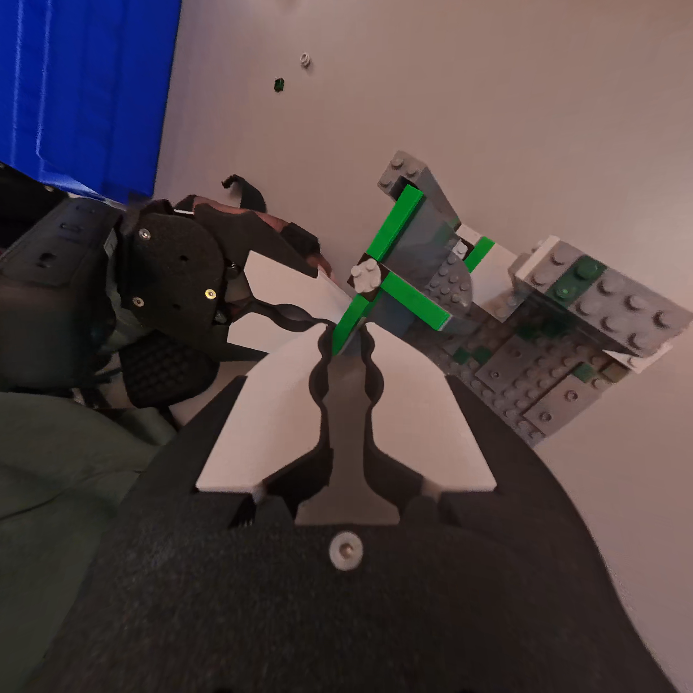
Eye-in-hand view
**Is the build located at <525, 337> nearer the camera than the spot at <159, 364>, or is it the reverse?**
build located at <525, 337>

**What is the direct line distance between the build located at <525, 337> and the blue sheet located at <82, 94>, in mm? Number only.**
433

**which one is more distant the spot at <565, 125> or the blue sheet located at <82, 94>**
blue sheet located at <82, 94>

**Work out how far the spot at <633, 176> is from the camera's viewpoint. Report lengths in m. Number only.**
0.141

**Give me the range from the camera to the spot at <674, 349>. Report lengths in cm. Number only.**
13.4

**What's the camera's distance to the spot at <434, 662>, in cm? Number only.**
3.9

